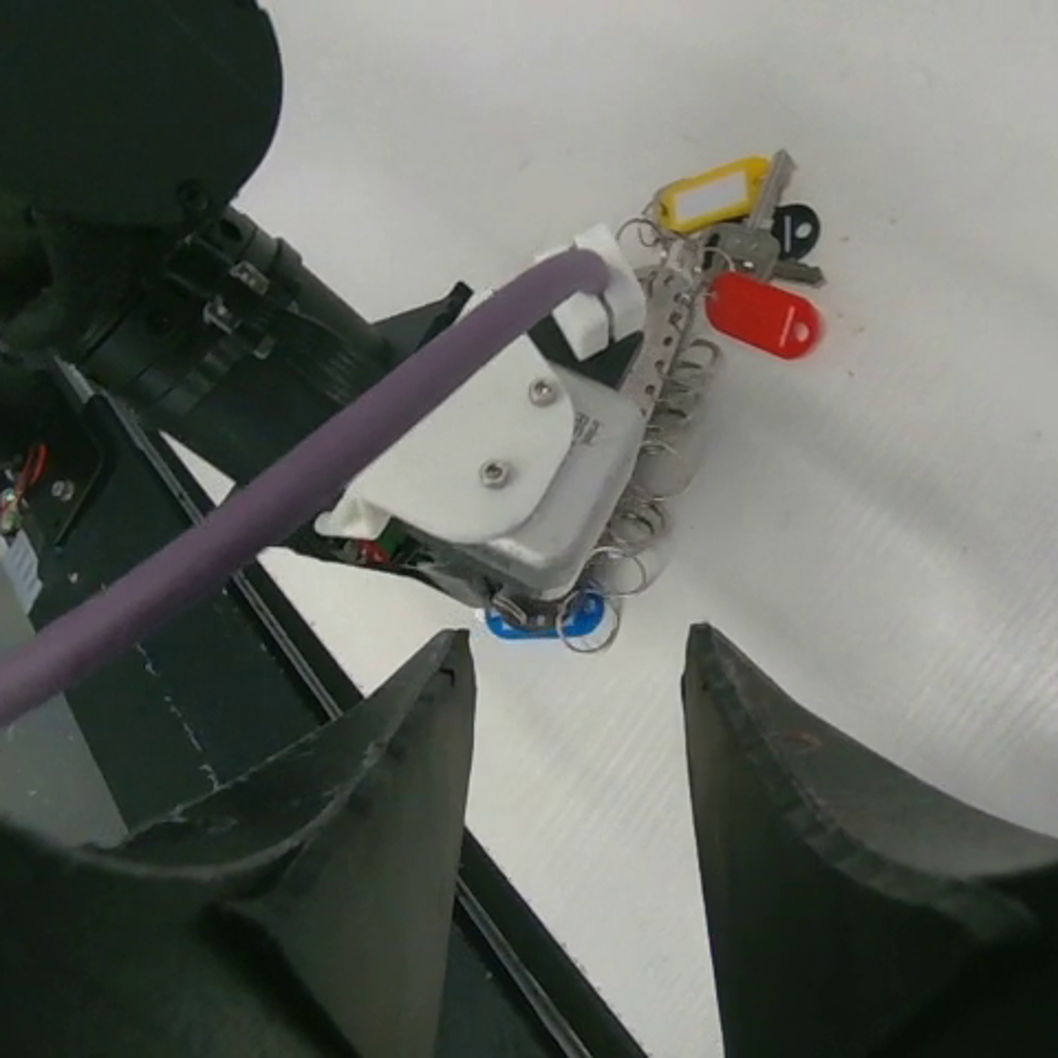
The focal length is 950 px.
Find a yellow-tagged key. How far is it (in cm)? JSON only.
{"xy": [704, 199], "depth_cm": 36.7}
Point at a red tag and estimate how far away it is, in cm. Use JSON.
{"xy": [761, 314], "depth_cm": 34.2}
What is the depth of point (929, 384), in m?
0.308
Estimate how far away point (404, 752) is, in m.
0.094
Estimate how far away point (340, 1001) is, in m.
0.067
